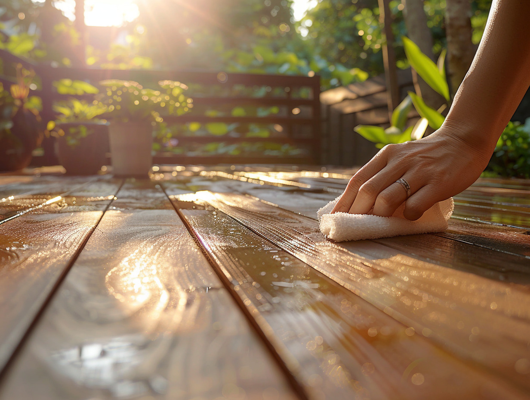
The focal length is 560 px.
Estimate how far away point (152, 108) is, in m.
2.171
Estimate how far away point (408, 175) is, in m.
1.086
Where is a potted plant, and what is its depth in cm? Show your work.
Location: (137, 120)
Opposite edges: (115, 174), (160, 80)
Size in the image = √((160 - 115)² + (174 - 80)²) = 104 px
Actual size ≈ 40.3 cm
Distance from the camera = focal length · actual size / size in the image = 560 · 40.3 / 104 = 217.0 cm
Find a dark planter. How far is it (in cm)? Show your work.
Location: (84, 150)
Opposite edges: (62, 166), (107, 132)
Size in the image = √((107 - 62)² + (166 - 132)²) = 56 px
Actual size ≈ 23.6 cm
Distance from the camera = focal length · actual size / size in the image = 560 · 23.6 / 56 = 236.0 cm
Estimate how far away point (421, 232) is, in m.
1.132
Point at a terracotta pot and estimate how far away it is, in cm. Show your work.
Location: (130, 148)
Opposite edges: (129, 122), (132, 176)
Size in the image = √((132 - 129)² + (176 - 122)²) = 54 px
Actual size ≈ 21.2 cm
Distance from the camera = focal length · actual size / size in the image = 560 · 21.2 / 54 = 219.9 cm
